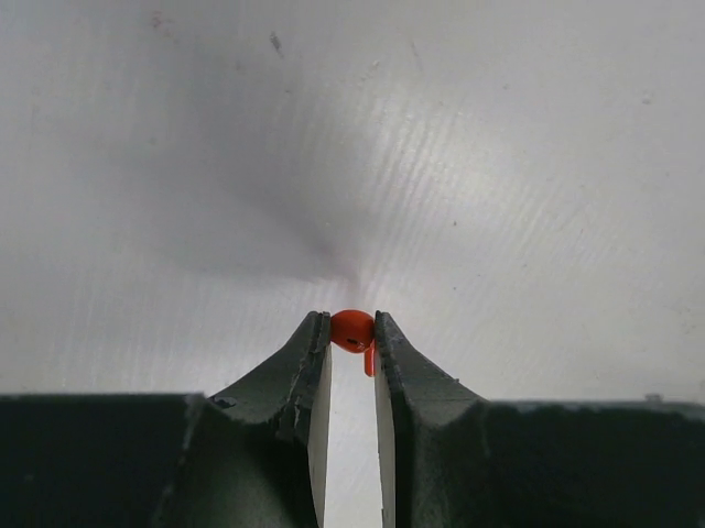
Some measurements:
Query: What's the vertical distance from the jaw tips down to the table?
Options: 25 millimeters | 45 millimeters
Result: 25 millimeters
